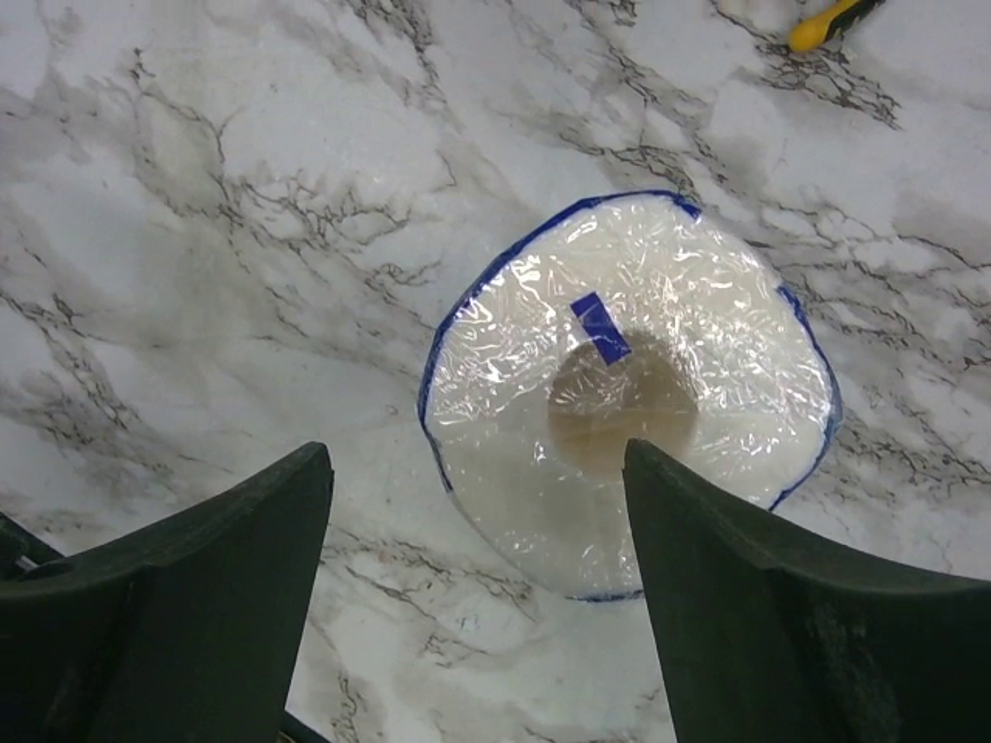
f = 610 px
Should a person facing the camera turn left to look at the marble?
no
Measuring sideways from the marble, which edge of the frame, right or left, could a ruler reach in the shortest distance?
left
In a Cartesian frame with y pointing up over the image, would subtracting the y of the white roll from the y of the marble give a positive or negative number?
positive
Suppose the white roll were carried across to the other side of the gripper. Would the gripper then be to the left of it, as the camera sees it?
no
